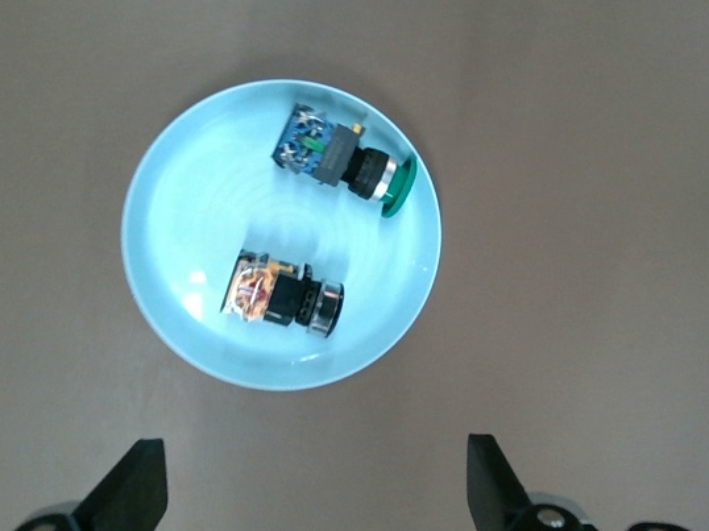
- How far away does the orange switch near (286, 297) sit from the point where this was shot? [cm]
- 29.7 cm
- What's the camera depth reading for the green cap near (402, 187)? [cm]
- 29.0 cm
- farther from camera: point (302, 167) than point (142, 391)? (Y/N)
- N
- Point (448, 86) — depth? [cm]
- 31.2 cm
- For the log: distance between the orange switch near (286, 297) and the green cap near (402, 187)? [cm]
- 9.2 cm
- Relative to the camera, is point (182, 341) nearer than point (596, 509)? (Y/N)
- Y
